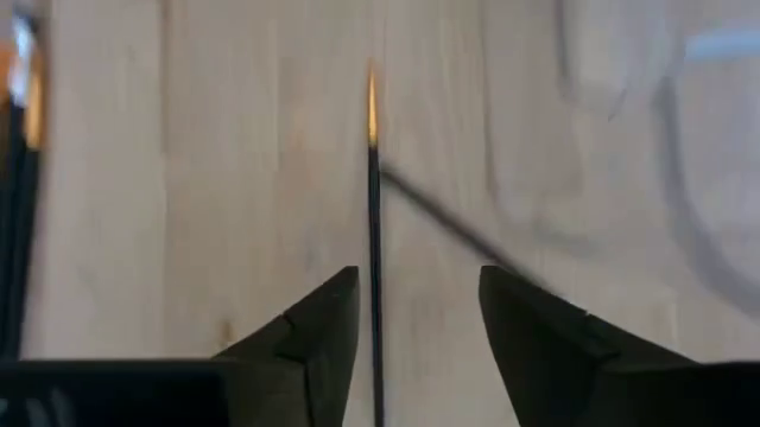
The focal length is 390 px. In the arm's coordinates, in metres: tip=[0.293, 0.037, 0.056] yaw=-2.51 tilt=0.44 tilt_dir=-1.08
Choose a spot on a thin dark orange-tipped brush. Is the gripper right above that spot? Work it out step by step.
Thin dark orange-tipped brush: pixel (374, 214)
Going straight down, the gripper lands at: (400, 266)
Error right in the image ≈ -0.011 m
Error up in the image ≈ 0.023 m
Image right, in the arm's axes = (cos(yaw), sin(yaw)) = (cos(-2.51), sin(-2.51)) = (-0.807, -0.590)
Image up, in the arm's axes = (-sin(yaw), cos(yaw)) = (0.590, -0.807)
Move = error right × image right + error up × image up = -0.011 × (-0.807, -0.590) + 0.023 × (0.590, -0.807) = (0.022, -0.012) m
Target = tip + move = (0.293, 0.037) + (0.022, -0.012) = (0.315, 0.025) m
Distance to move = √(0.022² + (-0.012)²) = 0.025 m
Lined up (within 0.02 m)? 0.025 ≥ 0.02, so no
